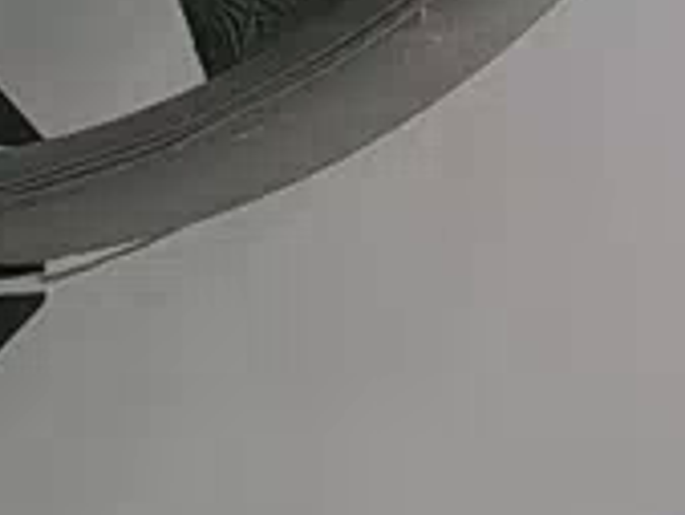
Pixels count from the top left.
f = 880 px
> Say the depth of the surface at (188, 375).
That's 30.2 cm.
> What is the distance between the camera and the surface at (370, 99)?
Roughly 10.8 cm from the viewpoint.
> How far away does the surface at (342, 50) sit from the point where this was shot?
Roughly 10.3 cm from the viewpoint.
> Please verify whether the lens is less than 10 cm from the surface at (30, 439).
Nope.
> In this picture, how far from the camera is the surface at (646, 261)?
Close to 27.6 cm.
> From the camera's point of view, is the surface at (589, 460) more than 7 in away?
Yep.
